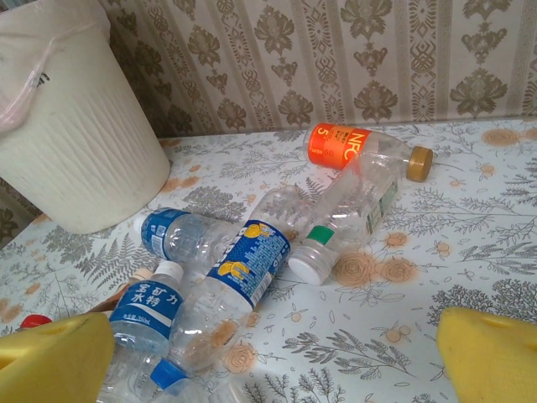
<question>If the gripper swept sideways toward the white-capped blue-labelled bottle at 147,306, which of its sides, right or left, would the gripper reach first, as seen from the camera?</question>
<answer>right</answer>
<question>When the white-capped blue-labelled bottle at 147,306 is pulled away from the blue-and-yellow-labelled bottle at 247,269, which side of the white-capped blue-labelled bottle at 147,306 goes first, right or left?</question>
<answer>left</answer>
